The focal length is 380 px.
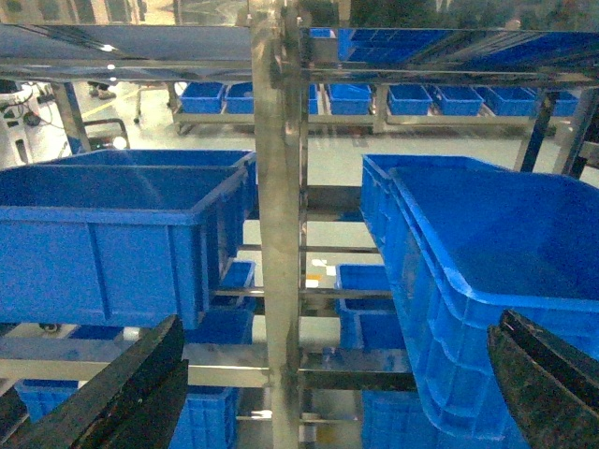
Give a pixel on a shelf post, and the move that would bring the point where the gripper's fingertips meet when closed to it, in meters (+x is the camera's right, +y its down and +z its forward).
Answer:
(278, 235), offset (-0.038, -0.021, 0.267)

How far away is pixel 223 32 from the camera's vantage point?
308 millimetres

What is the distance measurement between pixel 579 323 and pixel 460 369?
0.338 ft

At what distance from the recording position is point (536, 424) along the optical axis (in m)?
0.085

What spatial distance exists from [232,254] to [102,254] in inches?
10.89

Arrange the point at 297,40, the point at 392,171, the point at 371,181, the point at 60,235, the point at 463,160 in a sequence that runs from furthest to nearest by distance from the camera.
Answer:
the point at 463,160, the point at 371,181, the point at 392,171, the point at 60,235, the point at 297,40

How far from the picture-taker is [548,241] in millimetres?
706

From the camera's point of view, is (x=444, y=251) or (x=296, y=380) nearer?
(x=444, y=251)

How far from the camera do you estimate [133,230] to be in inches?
18.33

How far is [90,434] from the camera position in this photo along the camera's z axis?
0.207 ft

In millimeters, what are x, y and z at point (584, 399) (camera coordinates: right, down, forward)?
(53, 32, 72)

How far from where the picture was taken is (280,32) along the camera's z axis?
0.895ft

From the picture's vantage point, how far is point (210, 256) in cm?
55.4

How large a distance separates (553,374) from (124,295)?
51.9 centimetres

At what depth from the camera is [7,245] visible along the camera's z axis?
47.9 cm

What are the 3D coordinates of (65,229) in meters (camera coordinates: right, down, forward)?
(-0.302, -0.005, 0.466)

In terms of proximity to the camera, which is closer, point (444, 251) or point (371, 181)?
point (444, 251)

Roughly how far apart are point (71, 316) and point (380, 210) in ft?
1.807
